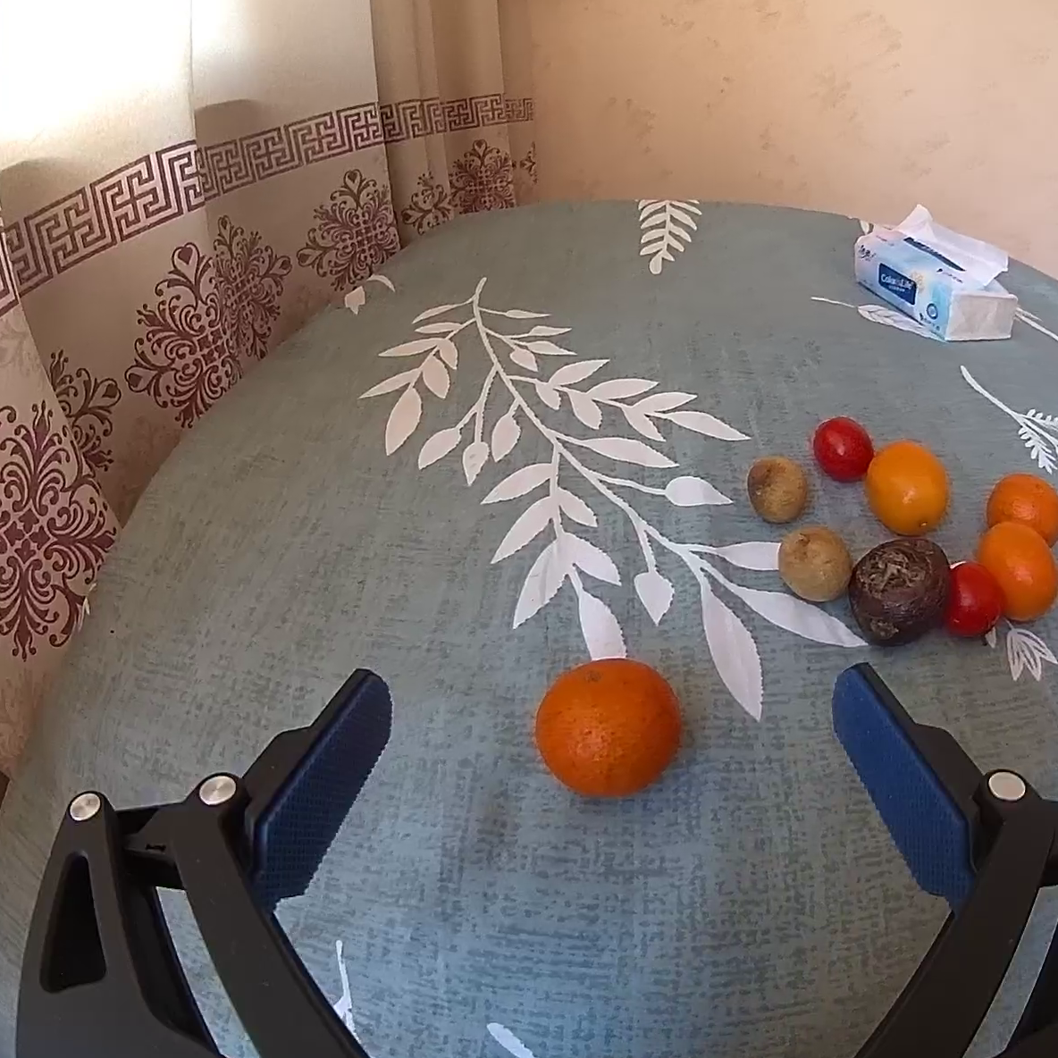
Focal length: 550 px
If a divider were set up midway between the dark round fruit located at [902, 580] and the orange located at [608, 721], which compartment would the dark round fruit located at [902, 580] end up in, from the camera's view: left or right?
right
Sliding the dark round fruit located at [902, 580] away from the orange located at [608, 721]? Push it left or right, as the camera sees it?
right
